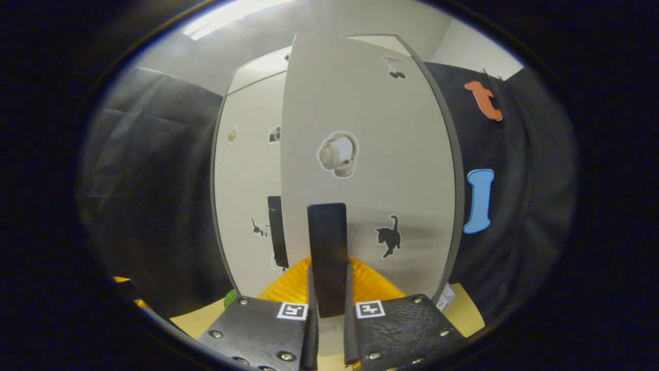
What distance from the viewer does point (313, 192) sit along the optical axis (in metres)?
0.141

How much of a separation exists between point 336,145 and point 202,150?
15.07 inches

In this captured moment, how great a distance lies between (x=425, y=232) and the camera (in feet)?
0.436

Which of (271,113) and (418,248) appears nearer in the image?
(418,248)

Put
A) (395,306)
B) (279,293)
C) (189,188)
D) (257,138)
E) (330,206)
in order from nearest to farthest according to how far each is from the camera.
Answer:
1. (395,306)
2. (279,293)
3. (330,206)
4. (257,138)
5. (189,188)

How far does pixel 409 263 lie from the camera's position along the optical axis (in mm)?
137

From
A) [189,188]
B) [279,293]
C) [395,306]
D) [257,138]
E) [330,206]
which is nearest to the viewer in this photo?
[395,306]

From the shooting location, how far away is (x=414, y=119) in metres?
0.127

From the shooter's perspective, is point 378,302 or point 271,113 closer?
point 378,302

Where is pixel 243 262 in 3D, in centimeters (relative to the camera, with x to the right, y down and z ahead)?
(-12.0, 11.4, 18.5)

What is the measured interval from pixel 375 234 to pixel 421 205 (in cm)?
5.2

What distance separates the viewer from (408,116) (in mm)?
128

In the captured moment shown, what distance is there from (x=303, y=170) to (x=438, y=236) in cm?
14.8

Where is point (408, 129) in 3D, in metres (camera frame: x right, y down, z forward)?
(0.071, -0.062, 0.129)

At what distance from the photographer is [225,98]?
19.4 cm

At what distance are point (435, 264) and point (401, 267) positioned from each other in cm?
4.0

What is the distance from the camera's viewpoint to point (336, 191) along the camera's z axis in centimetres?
14.0

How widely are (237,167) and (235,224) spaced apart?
0.084 m

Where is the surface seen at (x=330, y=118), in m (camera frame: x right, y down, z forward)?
(0.000, -0.072, 0.135)

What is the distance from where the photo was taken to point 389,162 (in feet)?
0.437

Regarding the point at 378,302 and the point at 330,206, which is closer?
the point at 378,302

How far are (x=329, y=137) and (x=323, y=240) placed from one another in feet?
0.319

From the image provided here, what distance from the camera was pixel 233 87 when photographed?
0.190 meters
